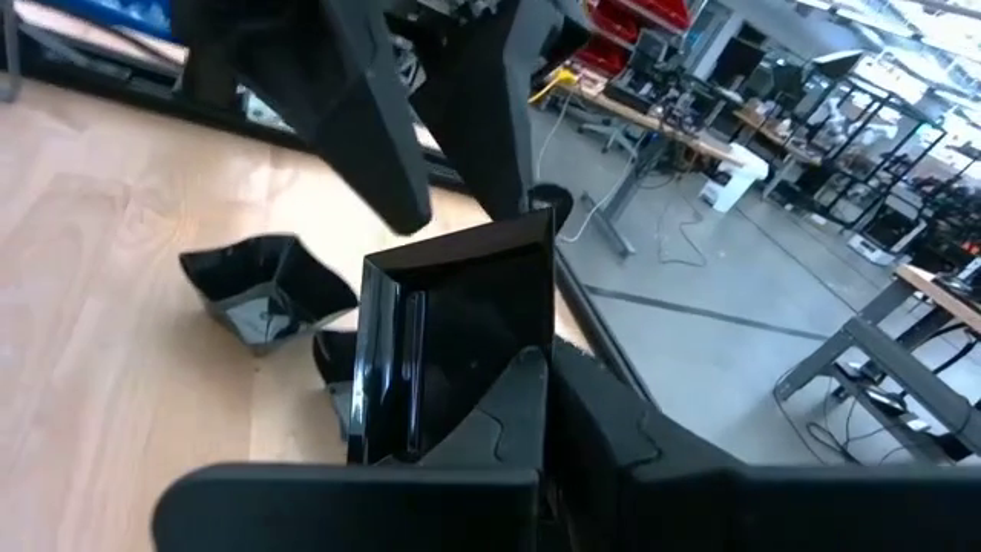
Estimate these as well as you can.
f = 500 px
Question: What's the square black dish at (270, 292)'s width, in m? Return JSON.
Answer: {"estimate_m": 0.077}

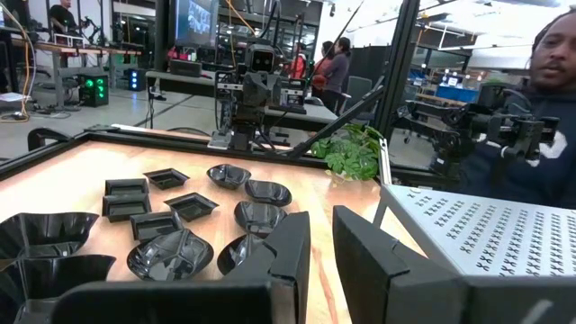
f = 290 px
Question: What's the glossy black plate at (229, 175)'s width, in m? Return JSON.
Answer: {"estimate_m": 0.081}

